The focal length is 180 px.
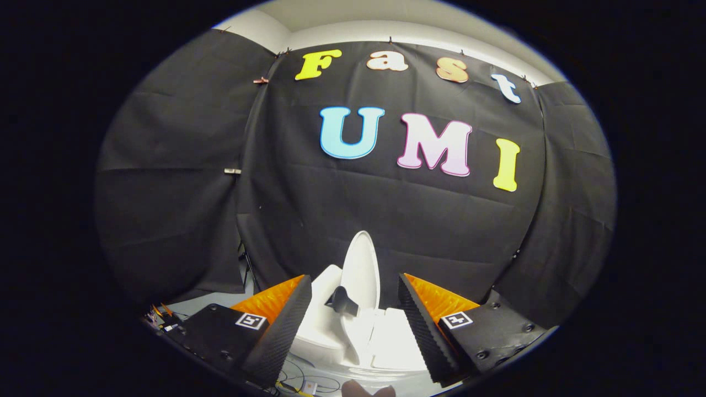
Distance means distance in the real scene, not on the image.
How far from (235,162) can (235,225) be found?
484 mm

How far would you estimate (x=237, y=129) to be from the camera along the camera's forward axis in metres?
0.806

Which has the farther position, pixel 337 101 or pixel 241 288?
pixel 241 288

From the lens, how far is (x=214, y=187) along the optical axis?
0.790 meters

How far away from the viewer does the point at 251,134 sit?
0.911 m

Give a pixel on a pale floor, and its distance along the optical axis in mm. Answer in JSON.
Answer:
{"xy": [228, 299], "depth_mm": 955}

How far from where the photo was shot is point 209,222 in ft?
2.631

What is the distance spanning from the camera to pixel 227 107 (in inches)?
25.62

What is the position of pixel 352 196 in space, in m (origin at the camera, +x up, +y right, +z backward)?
(0.030, -0.028, -0.928)

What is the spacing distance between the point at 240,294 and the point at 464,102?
228.0 centimetres

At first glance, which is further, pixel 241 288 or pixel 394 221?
pixel 241 288

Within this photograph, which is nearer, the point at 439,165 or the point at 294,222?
the point at 439,165

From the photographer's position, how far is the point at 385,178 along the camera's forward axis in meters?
0.870

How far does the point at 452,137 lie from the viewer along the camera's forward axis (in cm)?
74.5

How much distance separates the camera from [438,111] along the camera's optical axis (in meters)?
0.730

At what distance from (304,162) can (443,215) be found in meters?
0.813

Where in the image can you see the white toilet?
[326, 326]

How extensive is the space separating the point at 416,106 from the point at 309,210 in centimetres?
88.4

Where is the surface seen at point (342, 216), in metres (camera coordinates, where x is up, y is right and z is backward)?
(-0.097, -0.087, -0.969)
